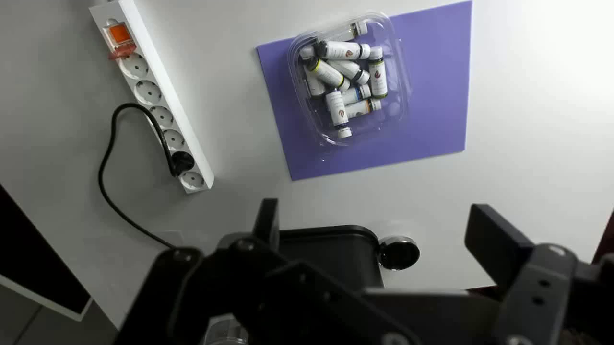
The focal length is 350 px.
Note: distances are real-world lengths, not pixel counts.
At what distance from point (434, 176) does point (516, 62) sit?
238 millimetres

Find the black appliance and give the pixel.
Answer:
(336, 251)

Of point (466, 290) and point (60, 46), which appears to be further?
point (466, 290)

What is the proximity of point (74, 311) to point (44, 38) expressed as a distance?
102.2cm

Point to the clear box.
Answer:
(394, 91)

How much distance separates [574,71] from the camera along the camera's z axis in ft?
1.899

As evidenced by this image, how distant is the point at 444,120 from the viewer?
619 mm

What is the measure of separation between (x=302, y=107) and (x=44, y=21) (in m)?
0.397

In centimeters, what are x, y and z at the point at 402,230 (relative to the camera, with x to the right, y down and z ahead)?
(20.3, 12.2, 76.5)

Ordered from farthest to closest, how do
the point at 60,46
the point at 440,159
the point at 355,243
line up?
the point at 355,243 > the point at 440,159 > the point at 60,46

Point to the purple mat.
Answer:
(436,96)

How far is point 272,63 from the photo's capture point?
1.820 feet

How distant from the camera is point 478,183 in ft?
2.293

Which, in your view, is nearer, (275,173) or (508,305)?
(508,305)

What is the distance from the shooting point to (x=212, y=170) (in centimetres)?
66.4

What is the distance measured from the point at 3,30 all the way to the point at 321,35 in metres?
0.466

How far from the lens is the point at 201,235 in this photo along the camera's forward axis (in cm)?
75.2

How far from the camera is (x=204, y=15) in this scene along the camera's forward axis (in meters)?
0.514

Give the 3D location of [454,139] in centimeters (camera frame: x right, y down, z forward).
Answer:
(26.4, -6.4, 64.2)

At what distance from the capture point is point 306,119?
610 millimetres
